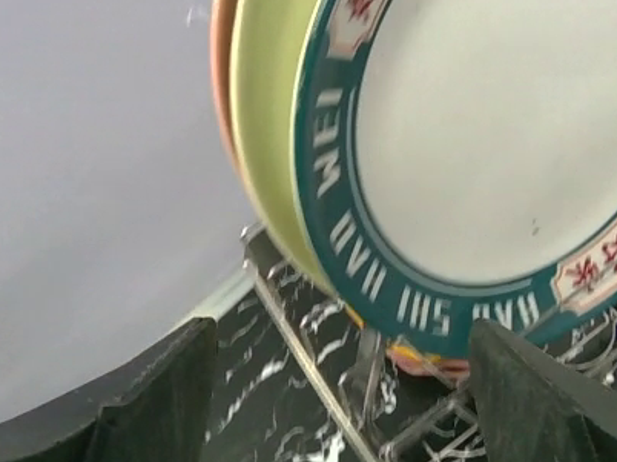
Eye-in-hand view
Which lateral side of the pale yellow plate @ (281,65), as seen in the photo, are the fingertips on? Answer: Right
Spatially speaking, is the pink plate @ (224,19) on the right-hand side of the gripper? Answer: No
